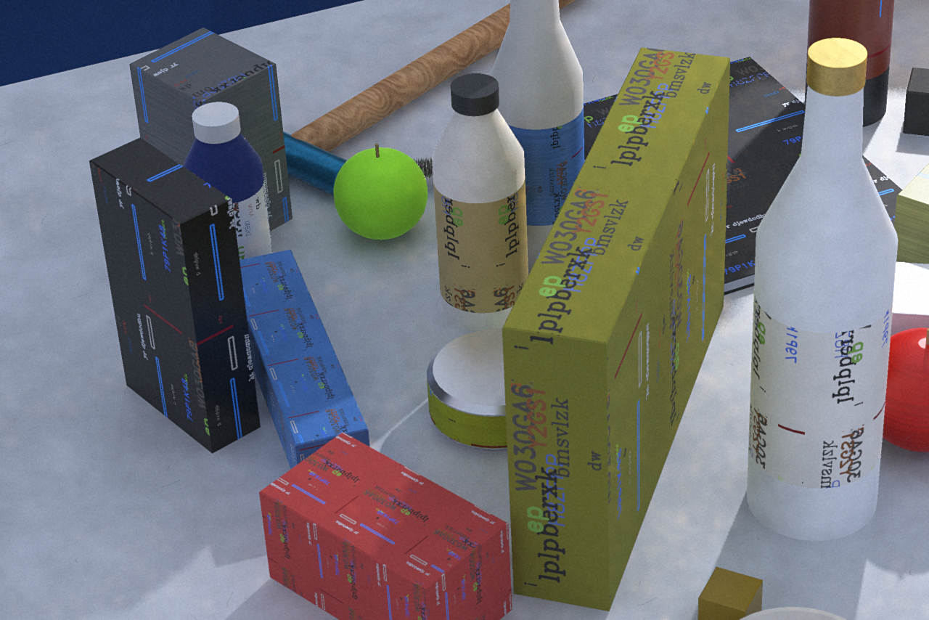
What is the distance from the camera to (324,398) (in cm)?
139.7

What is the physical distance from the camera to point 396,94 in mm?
1719

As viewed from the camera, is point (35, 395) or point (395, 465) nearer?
point (395, 465)

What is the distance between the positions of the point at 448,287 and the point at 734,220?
0.21 m

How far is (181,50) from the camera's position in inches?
61.81

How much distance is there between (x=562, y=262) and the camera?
4.074 feet

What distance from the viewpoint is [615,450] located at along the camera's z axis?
124.4 centimetres

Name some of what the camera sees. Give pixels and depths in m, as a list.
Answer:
- cube (729, 596): 1.261 m

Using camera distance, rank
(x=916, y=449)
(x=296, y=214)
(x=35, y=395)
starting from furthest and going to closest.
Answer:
(x=296, y=214)
(x=35, y=395)
(x=916, y=449)

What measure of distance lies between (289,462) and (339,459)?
3.95 inches

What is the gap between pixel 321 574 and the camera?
1287 millimetres

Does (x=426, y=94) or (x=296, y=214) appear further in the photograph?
(x=426, y=94)

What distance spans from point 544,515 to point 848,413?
17.8 cm

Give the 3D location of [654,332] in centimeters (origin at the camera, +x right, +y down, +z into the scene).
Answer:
(10.7, 1.3, 130.2)

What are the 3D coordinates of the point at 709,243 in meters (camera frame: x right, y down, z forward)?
(0.151, -0.041, 1.433)

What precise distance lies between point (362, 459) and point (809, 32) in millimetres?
554

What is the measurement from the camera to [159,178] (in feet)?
4.46

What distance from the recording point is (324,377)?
1413mm
